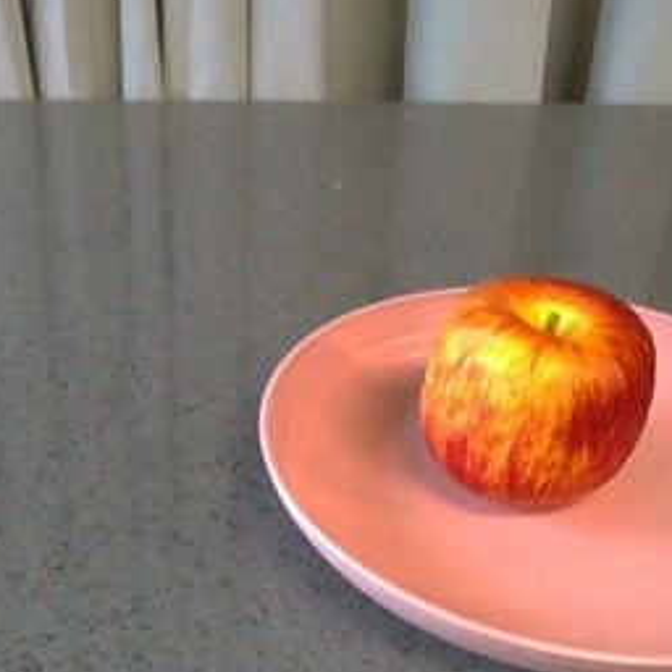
### On which side should I place a label so it sits over the plate at pixel [647, 578], right or left?
Right.

### To bring the apple to the middle of the view, should the viewport pan right or left?
Right.

